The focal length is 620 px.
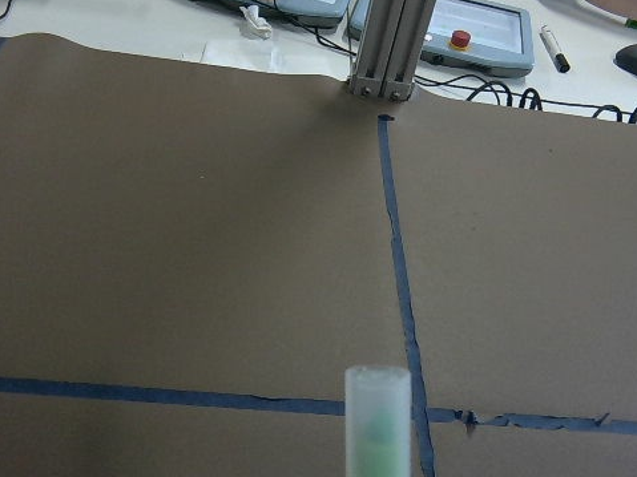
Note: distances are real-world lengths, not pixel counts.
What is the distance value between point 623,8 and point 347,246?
950mm

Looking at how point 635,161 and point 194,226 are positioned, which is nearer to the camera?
point 194,226

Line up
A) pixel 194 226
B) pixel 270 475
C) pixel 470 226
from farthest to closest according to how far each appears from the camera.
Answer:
1. pixel 470 226
2. pixel 194 226
3. pixel 270 475

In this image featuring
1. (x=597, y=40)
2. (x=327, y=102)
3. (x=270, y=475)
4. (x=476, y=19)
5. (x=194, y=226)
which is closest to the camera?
(x=270, y=475)

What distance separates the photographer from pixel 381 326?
0.46 metres

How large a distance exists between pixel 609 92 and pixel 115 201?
839mm

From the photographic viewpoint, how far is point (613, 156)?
0.67 meters

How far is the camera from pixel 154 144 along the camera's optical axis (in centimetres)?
56.4

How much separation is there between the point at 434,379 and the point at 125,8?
0.77m

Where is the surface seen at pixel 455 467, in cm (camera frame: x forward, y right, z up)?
(38.7, 8.6, -14.3)

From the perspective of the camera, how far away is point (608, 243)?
562 mm

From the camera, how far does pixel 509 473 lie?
1.277ft

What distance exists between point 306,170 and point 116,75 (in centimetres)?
22.8

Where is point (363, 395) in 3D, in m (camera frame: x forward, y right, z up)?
(0.149, 0.011, -0.038)

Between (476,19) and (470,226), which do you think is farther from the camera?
(476,19)

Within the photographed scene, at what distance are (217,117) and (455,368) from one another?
1.092ft

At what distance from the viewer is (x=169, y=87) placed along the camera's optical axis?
63.0 cm

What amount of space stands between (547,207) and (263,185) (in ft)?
0.89

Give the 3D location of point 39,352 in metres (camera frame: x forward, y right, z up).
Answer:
(0.401, -0.178, -0.073)

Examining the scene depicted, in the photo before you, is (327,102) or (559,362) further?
(327,102)

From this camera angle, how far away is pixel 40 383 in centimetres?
38.7

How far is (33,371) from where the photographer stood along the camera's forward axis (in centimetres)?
39.2

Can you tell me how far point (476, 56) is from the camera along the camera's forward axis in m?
0.94
